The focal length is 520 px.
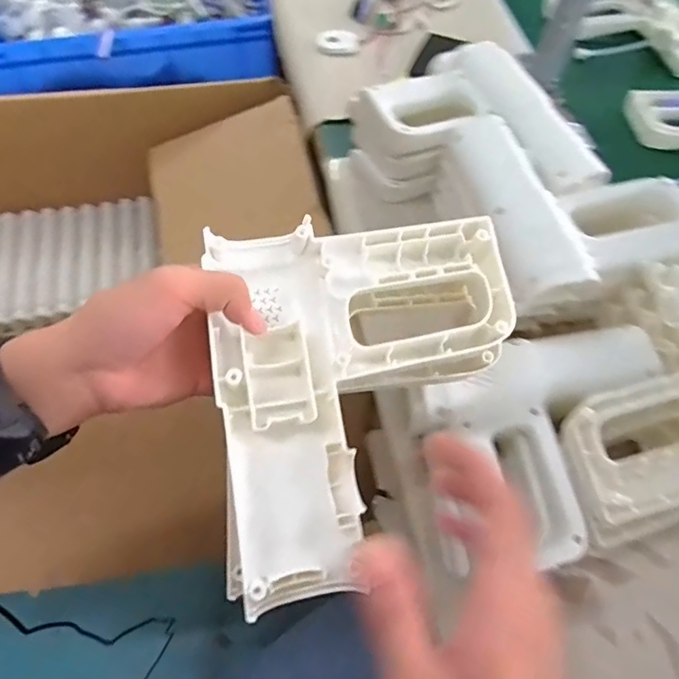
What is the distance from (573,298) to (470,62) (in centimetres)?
29.1

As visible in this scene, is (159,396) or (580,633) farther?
(580,633)

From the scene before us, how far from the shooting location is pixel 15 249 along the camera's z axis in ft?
2.719

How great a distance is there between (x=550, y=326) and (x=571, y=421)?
0.164m

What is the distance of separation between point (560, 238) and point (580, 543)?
0.254 m

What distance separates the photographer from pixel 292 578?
0.264 meters

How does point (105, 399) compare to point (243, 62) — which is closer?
point (105, 399)

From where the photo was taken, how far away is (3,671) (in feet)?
2.533

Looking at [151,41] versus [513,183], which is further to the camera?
[151,41]

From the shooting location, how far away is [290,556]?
10.66 inches

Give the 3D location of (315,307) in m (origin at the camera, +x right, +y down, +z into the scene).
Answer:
(-0.015, -0.019, 0.318)

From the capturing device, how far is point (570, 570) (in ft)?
1.450

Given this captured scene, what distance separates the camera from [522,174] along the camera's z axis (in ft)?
1.612

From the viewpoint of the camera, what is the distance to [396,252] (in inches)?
12.93

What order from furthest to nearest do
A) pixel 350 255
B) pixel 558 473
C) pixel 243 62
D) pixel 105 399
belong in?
pixel 243 62
pixel 558 473
pixel 350 255
pixel 105 399

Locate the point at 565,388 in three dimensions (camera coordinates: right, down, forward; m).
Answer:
(0.184, 0.040, 0.421)

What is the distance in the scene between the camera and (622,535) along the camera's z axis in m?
0.374

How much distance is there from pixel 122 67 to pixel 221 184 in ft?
1.171

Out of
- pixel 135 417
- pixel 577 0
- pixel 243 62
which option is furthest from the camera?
pixel 243 62

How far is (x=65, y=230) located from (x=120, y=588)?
1.901ft

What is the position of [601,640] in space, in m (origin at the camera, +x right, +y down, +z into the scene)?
(0.212, 0.243, 0.418)

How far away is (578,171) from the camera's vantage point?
0.500m

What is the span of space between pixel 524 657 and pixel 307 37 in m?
0.797
